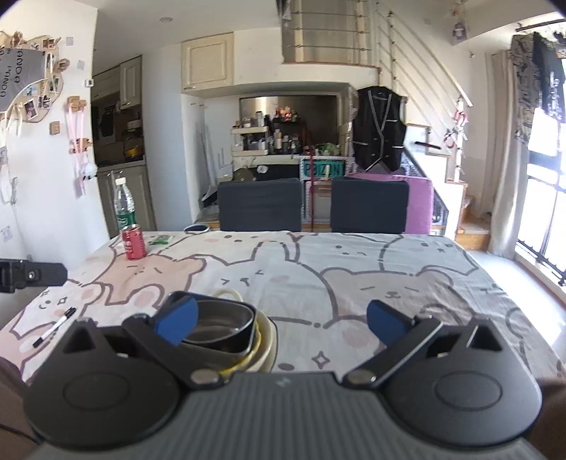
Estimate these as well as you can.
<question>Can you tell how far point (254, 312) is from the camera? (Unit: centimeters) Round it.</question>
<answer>About 37 centimeters from the camera.</answer>
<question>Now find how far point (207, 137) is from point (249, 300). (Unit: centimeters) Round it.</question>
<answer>Around 257 centimeters.</answer>
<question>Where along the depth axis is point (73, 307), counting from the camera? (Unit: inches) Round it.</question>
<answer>Point (73, 307) sits about 18 inches away.</answer>
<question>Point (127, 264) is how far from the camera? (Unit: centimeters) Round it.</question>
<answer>Estimated at 68 centimeters.</answer>
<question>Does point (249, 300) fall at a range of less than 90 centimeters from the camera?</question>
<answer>Yes</answer>
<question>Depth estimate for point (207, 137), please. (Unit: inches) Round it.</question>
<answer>Close to 104 inches.</answer>
